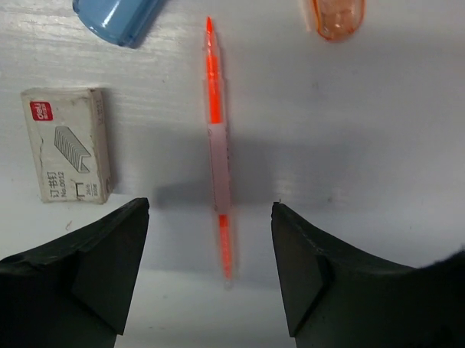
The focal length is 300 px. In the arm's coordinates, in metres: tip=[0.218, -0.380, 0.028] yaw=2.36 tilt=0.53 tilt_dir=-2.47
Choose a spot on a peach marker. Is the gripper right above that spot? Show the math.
Peach marker: pixel (337, 11)
Where the gripper would land: (206, 195)
Gap right in the picture ≈ 0.055 m
Gap up in the picture ≈ 0.088 m
Picture right, in the arm's axes = (cos(yaw), sin(yaw)) = (cos(2.36), sin(2.36)) = (-0.710, 0.704)
Picture up, in the arm's axes = (-sin(yaw), cos(yaw)) = (-0.704, -0.710)
Move = gap right × picture right + gap up × picture up = 0.055 × (-0.710, 0.704) + 0.088 × (-0.704, -0.710) = (-0.101, -0.024) m
Goal = tip + move = (0.218, -0.380) + (-0.101, -0.024) = (0.117, -0.404) m
Length of the move = √((-0.101)² + (-0.024)²) = 0.104 m
Lined up (within 0.02 m)? 0.104 ≥ 0.02, so no
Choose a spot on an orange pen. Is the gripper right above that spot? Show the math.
Orange pen: pixel (218, 141)
Where the gripper would land: (206, 195)
Gap right in the picture ≈ 0.006 m
Gap up in the picture ≈ 0.030 m
Picture right, in the arm's axes = (cos(yaw), sin(yaw)) = (cos(2.36), sin(2.36)) = (-0.710, 0.704)
Picture up, in the arm's axes = (-sin(yaw), cos(yaw)) = (-0.704, -0.710)
Move = gap right × picture right + gap up × picture up = 0.006 × (-0.710, 0.704) + 0.030 × (-0.704, -0.710) = (-0.025, -0.017) m
Goal = tip + move = (0.218, -0.380) + (-0.025, -0.017) = (0.193, -0.397) m
Length of the move = √((-0.025)² + (-0.017)²) = 0.030 m
Lined up (within 0.02 m)? 0.030 ≥ 0.02, so no
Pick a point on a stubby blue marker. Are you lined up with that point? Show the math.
Stubby blue marker: pixel (121, 11)
Where the gripper would land: (206, 195)
Gap right in the picture ≈ -0.034 m
Gap up in the picture ≈ 0.086 m
Picture right, in the arm's axes = (cos(yaw), sin(yaw)) = (cos(2.36), sin(2.36)) = (-0.710, 0.704)
Picture up, in the arm's axes = (-sin(yaw), cos(yaw)) = (-0.704, -0.710)
Move = gap right × picture right + gap up × picture up = -0.034 × (-0.710, 0.704) + 0.086 × (-0.704, -0.710) = (-0.036, -0.085) m
Goal = tip + move = (0.218, -0.380) + (-0.036, -0.085) = (0.182, -0.465) m
Length of the move = √((-0.036)² + (-0.085)²) = 0.092 m
Lined up (within 0.02 m)? 0.092 ≥ 0.02, so no
